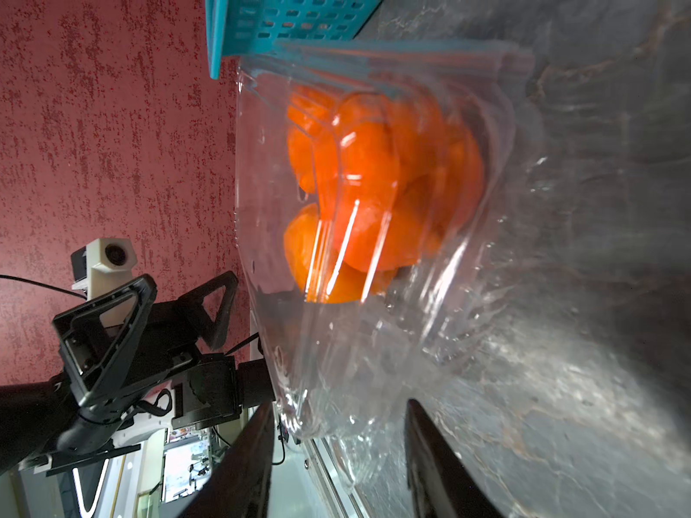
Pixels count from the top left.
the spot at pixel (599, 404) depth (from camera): 10.6 cm
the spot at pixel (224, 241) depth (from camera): 64.9 cm
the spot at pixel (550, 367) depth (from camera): 11.9 cm
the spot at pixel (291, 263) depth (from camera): 18.1 cm
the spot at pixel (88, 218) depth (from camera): 52.6 cm
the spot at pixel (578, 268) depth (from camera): 10.8 cm
